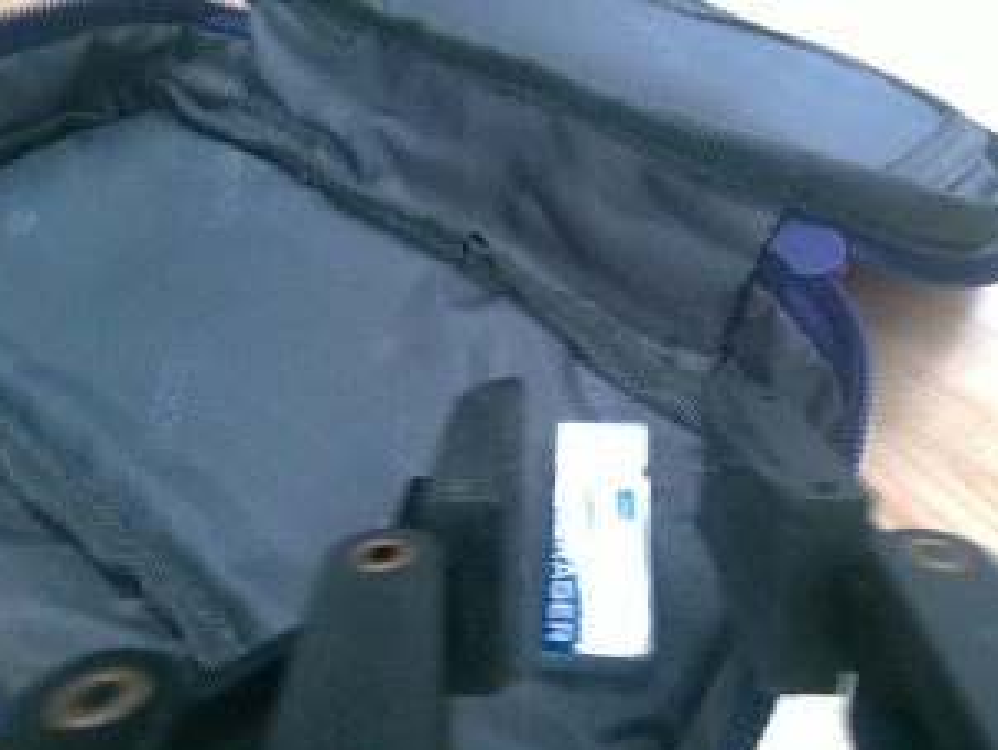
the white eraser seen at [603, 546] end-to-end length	1.6 inches.
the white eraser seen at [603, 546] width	0.6 inches.
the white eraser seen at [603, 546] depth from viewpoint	4.8 inches.
